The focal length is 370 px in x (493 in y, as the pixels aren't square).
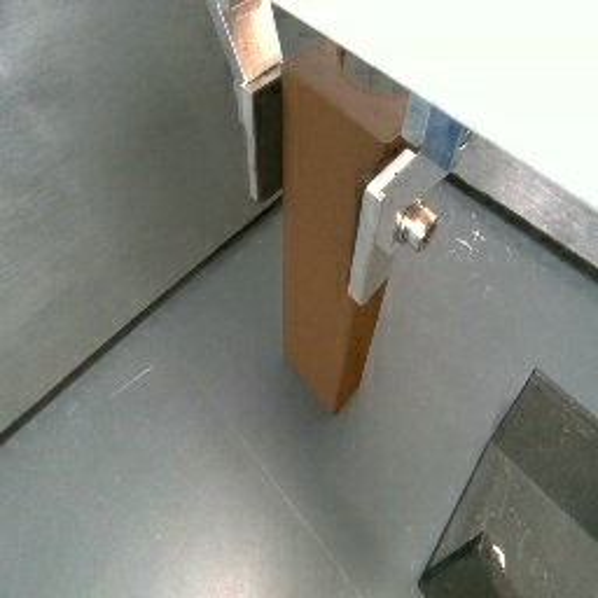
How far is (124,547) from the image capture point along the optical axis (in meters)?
0.20

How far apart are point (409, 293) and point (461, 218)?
0.08 meters

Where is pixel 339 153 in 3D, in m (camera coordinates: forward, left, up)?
(0.126, -0.016, 0.039)

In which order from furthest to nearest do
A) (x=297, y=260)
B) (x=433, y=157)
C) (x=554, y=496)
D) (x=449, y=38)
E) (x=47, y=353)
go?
(x=47, y=353), (x=554, y=496), (x=297, y=260), (x=433, y=157), (x=449, y=38)

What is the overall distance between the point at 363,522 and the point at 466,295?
0.494 feet

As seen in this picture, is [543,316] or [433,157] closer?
[433,157]

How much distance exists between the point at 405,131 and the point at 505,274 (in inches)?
8.86

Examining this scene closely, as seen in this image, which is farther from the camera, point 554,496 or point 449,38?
point 554,496

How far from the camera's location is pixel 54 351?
22.8cm

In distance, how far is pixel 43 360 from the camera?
22.5 cm

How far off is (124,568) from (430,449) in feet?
0.59

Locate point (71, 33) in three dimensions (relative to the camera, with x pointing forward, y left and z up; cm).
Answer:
(22.8, 13.9, 12.7)

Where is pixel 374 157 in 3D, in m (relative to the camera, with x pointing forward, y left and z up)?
(0.116, -0.026, 0.034)

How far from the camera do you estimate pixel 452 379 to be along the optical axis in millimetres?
242

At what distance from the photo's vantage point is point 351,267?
0.14 meters

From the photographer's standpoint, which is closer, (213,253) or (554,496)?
(554,496)

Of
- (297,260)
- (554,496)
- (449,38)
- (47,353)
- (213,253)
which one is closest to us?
(449,38)

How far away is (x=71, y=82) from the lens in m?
0.23

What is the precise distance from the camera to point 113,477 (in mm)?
212

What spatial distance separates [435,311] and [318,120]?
0.581 feet

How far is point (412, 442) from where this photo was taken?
22.2cm

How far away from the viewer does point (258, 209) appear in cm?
30.2

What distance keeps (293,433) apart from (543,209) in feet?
0.79
